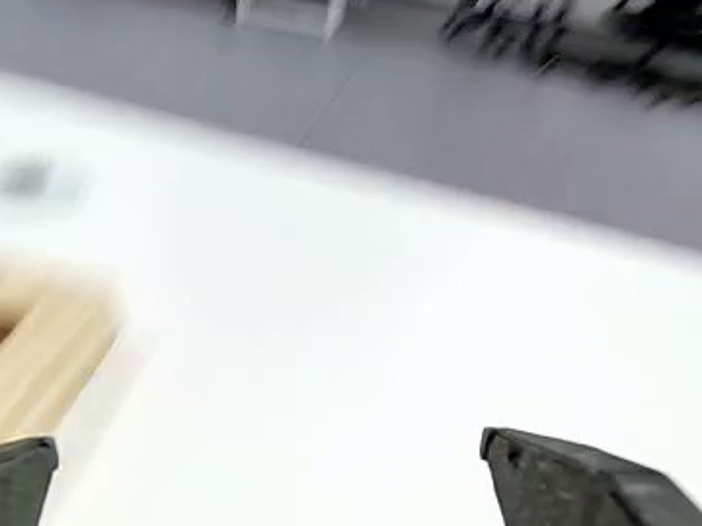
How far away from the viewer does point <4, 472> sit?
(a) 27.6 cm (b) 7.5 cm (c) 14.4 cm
(b) 7.5 cm
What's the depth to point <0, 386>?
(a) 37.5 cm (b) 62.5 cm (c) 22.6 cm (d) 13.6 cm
(c) 22.6 cm
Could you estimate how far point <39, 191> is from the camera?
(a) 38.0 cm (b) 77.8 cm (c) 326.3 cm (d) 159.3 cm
(a) 38.0 cm
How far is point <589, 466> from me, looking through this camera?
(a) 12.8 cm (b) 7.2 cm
(b) 7.2 cm
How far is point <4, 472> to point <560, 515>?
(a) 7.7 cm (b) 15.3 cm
(a) 7.7 cm
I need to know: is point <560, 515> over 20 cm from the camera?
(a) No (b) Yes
(a) No
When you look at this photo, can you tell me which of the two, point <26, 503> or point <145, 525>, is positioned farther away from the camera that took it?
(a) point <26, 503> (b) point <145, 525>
(b) point <145, 525>
